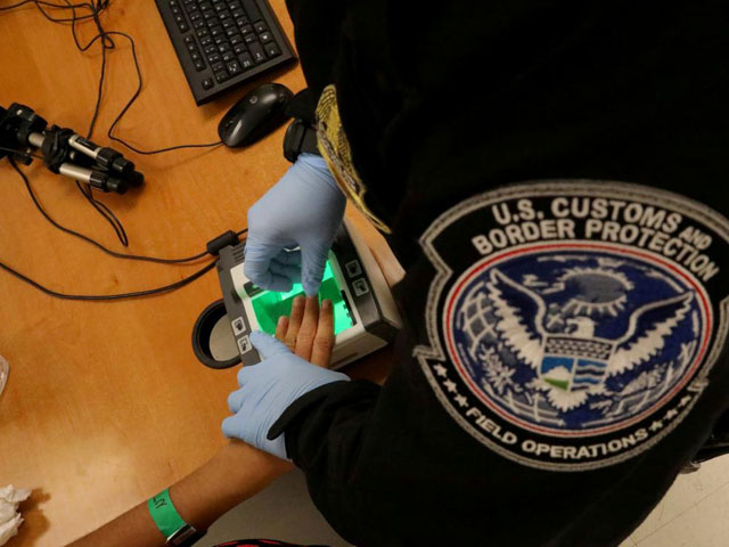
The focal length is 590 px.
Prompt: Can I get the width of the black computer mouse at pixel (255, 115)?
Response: About 56 mm.

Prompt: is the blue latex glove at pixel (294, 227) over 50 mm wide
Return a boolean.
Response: True

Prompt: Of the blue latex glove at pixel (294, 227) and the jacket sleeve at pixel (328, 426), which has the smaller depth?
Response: The jacket sleeve.

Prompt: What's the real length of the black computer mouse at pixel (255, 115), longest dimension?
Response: About 109 mm.

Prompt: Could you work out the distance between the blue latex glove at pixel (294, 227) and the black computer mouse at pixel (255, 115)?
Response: About 180 mm.

